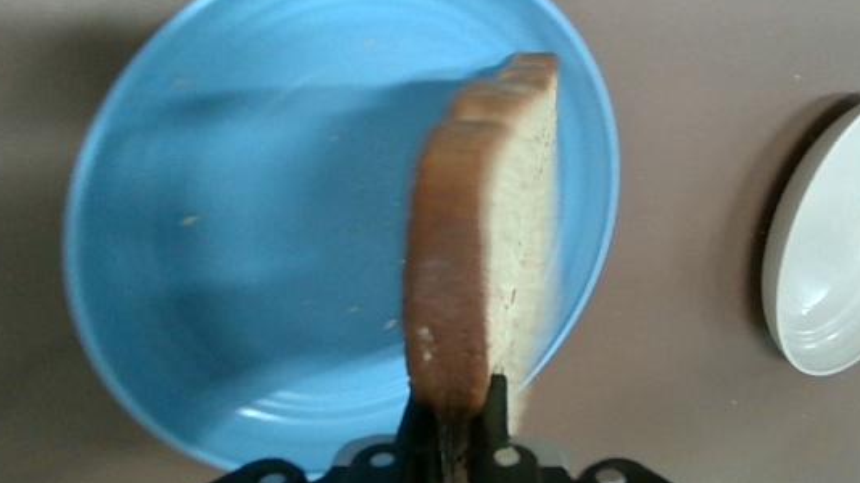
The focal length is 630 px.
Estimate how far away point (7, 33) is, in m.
0.172
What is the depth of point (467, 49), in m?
0.240
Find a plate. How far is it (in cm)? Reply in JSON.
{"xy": [859, 219], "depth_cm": 44.0}
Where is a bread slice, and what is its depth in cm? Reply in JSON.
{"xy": [480, 279], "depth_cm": 12.4}
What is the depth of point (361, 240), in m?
0.233
